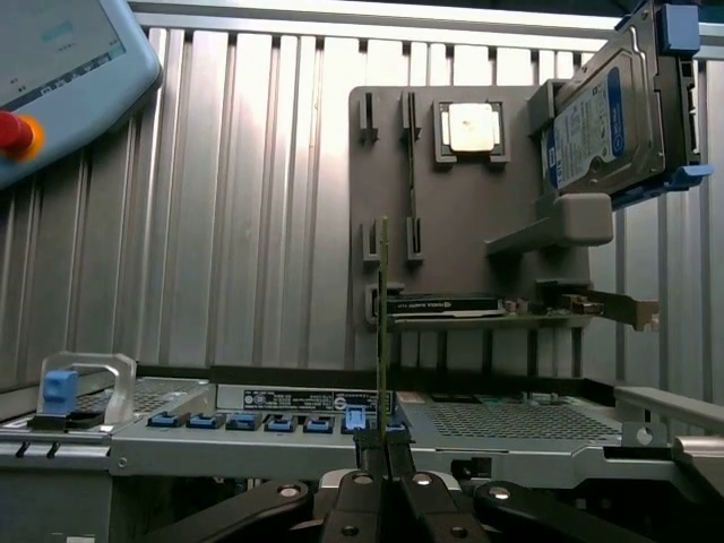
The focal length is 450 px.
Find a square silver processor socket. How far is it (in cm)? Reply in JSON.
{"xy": [473, 123], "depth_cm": 37.9}
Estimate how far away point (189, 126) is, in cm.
39.4
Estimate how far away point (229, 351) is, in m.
0.38
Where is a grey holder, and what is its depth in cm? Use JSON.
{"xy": [119, 412], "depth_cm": 23.7}
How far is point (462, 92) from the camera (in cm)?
39.6
